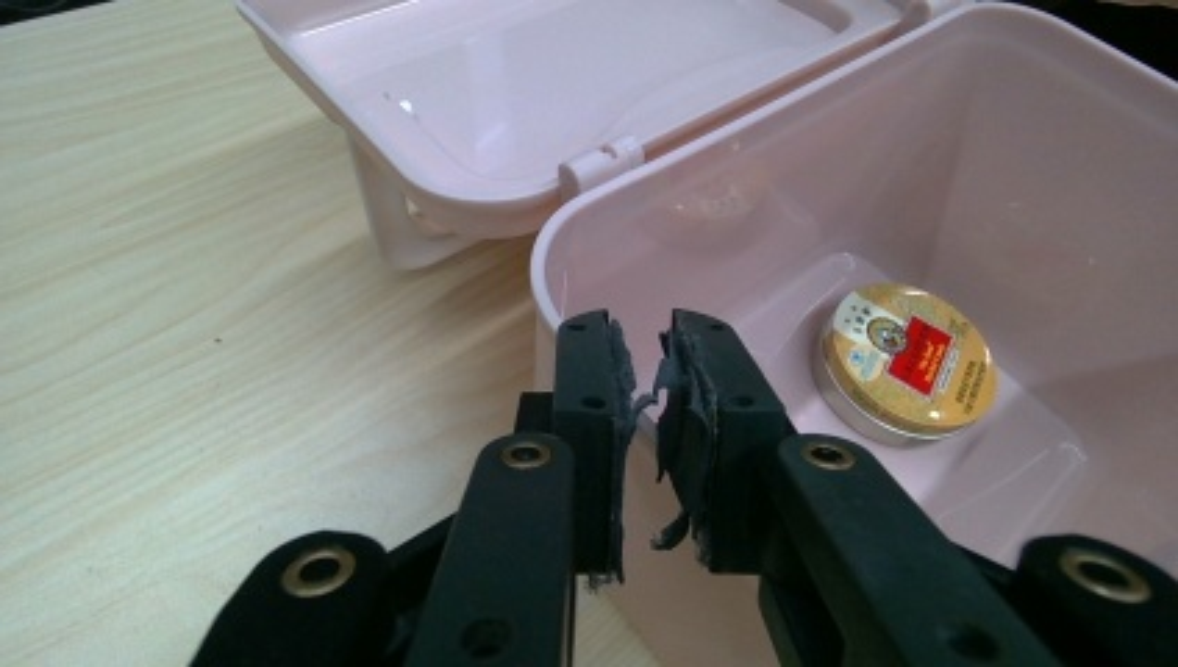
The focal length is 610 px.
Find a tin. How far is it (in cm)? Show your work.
Position in the image: (907, 362)
Edges: (826, 328), (988, 409)
Span in the image = sqrt((988 - 826)^2 + (409 - 328)^2) = 181 px
Real span ≈ 6.9 cm
Depth = focal length * real span / span in the image = 610 * 6.9 / 181 = 23.3 cm
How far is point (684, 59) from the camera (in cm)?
23.1
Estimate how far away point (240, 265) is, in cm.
26.6
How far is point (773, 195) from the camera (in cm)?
20.3
